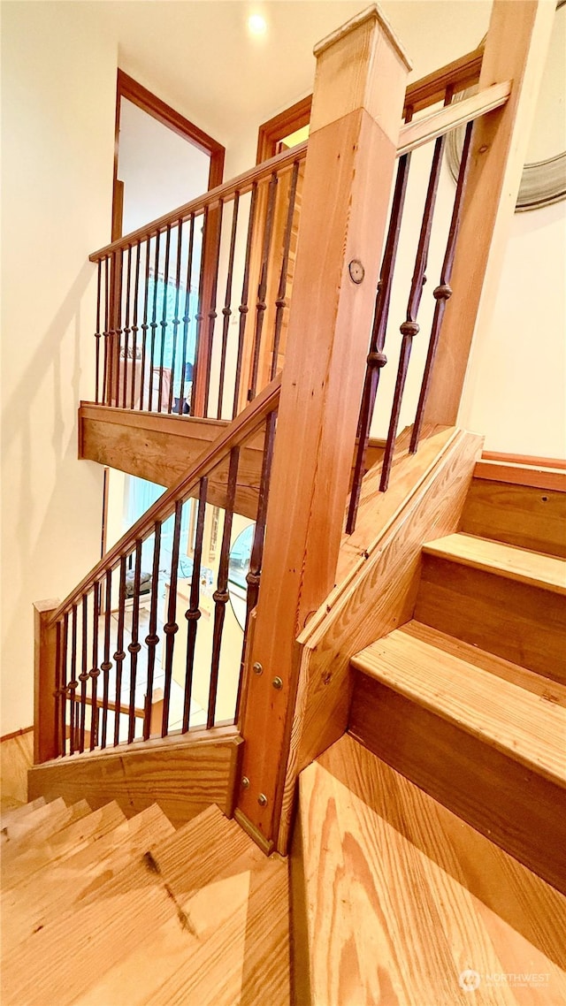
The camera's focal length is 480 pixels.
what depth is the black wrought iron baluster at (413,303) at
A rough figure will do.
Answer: 951 millimeters
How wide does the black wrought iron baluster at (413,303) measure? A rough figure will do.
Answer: 18 millimeters
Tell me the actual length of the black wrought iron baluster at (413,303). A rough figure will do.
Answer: 792 millimeters
